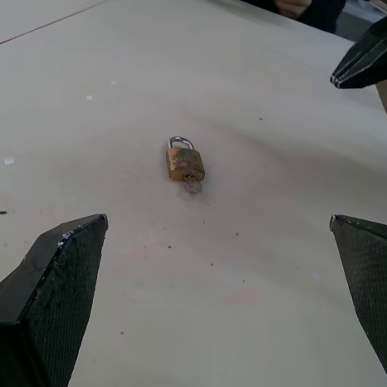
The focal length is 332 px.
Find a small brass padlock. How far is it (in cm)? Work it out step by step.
Location: (185, 162)
Edges: (167, 165), (201, 156)
Size in pixels = sqrt((201 - 167)^2 + (165 - 156)^2) = 35 px
Actual size: about 2.5 cm
Depth = focal length * actual size / size in pixels = 332 * 2.5 / 35 = 23.7 cm
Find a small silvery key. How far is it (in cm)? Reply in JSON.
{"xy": [193, 185], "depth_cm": 21.8}
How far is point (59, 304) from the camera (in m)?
0.068
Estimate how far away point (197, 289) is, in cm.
16.5
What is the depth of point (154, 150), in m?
0.233
